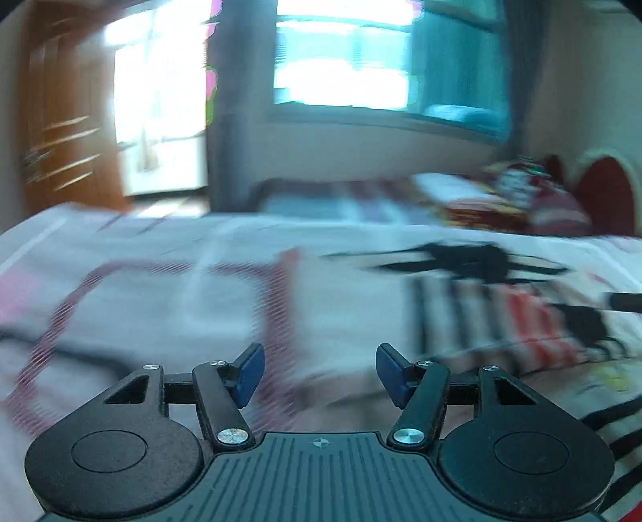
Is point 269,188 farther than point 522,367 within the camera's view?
Yes

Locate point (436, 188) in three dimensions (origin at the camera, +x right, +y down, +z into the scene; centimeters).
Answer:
(58.4, -46.1, 138.9)

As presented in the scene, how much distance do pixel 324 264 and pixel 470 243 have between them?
250 mm

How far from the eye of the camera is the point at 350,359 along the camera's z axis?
22.2 centimetres

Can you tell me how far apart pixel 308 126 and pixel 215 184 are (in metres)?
0.669

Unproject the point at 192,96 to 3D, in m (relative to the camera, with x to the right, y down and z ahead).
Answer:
(-1.451, -2.062, 2.689)

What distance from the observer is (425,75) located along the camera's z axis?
1899 mm

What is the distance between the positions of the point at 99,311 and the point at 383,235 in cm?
37.5

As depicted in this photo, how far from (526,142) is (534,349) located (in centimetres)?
225.5

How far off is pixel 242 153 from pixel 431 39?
177.0 cm

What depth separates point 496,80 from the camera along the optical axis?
165.4 centimetres

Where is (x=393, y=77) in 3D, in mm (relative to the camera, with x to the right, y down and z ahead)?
(479, -1343, 1629)

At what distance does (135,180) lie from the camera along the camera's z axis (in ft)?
9.556

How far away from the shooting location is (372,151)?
177.9cm

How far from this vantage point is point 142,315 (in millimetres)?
246

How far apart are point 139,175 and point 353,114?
275.6cm

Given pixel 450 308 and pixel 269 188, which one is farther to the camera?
pixel 269 188

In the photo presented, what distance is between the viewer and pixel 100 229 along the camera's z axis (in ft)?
1.265

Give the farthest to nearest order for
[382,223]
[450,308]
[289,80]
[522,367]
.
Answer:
[289,80] → [382,223] → [450,308] → [522,367]

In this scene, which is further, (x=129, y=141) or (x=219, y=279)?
(x=129, y=141)

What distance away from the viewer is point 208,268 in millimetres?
320

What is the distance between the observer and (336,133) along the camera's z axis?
1708mm

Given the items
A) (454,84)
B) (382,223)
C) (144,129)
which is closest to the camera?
(382,223)
